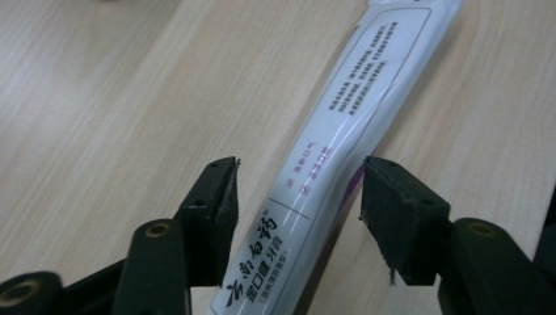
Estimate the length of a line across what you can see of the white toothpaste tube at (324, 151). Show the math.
Actual size ≈ 2.7 cm
Edge pixels: (298, 137), (357, 169)
Size in pixels = √((357 - 298)² + (169 - 137)²) = 67 px
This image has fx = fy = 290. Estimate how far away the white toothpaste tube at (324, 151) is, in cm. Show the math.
Distance from the camera = focal length × actual size / size in pixels = 290 × 2.7 / 67 = 11.7 cm
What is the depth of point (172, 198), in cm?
14.0
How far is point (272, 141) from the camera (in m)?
0.141
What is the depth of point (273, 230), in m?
0.102
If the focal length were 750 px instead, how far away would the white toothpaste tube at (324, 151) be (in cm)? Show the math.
Distance from the camera = focal length × actual size / size in pixels = 750 × 2.7 / 67 = 30.2 cm
